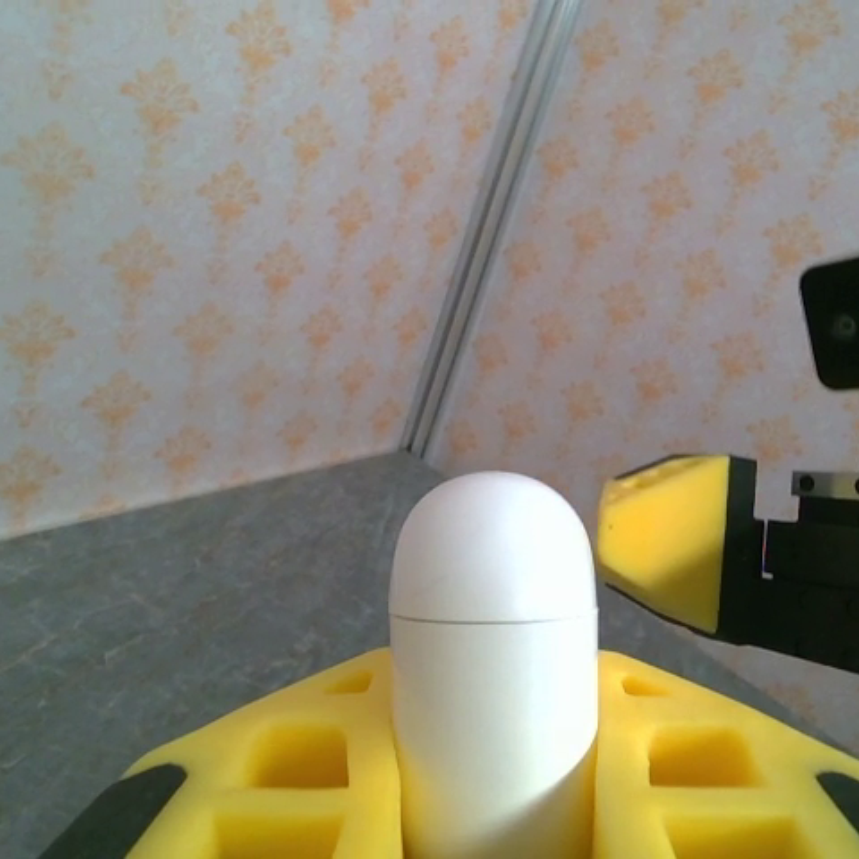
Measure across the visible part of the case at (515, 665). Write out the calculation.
Real size ~ 2.0 cm
Edge pixels: (392, 665), (596, 665)
Size in the image = 596 - 392 = 204 px
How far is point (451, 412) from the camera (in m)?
0.951
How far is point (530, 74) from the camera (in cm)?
79.5
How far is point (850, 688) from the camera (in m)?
0.704
